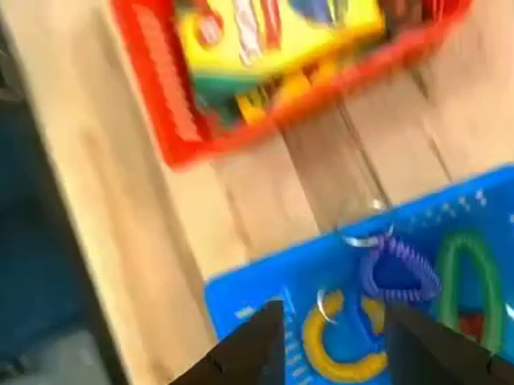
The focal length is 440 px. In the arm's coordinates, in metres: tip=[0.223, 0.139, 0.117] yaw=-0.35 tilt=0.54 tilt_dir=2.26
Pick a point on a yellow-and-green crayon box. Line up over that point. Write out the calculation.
Yellow-and-green crayon box: pixel (252, 39)
Going straight down, the gripper lands at: (428, 266)
Gap right in the image ≈ -0.081 m
Gap up in the image ≈ 0.107 m
Image right, in the arm's axes = (cos(yaw), sin(yaw)) = (cos(-0.35), sin(-0.35)) = (0.939, -0.343)
Image up, in the arm's axes = (-sin(yaw), cos(yaw)) = (0.343, 0.939)
Move = gap right * image right + gap up * image up = -0.081 * (0.939, -0.343) + 0.107 * (0.343, 0.939) = (-0.039, 0.128) m
Target = tip + move = (0.223, 0.139) + (-0.039, 0.128) = (0.184, 0.267) m
Distance to move = sqrt((-0.039)^2 + 0.128^2) = 0.134 m
Lined up to begin with (within 0.02 m)? 0.134 >= 0.02, so no
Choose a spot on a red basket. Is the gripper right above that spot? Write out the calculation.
Red basket: pixel (189, 142)
Going straight down, the gripper lands at: (428, 266)
Gap right in the image ≈ -0.120 m
Gap up in the image ≈ 0.060 m
Image right, in the arm's axes = (cos(yaw), sin(yaw)) = (cos(-0.35), sin(-0.35)) = (0.939, -0.343)
Image up, in the arm's axes = (-sin(yaw), cos(yaw)) = (0.343, 0.939)
Move = gap right * image right + gap up * image up = -0.120 * (0.939, -0.343) + 0.060 * (0.343, 0.939) = (-0.092, 0.098) m
Target = tip + move = (0.223, 0.139) + (-0.092, 0.098) = (0.131, 0.237) m
Distance to move = sqrt((-0.092)^2 + 0.098^2) = 0.134 m
Lined up (within 0.02 m)? 0.134 >= 0.02, so no
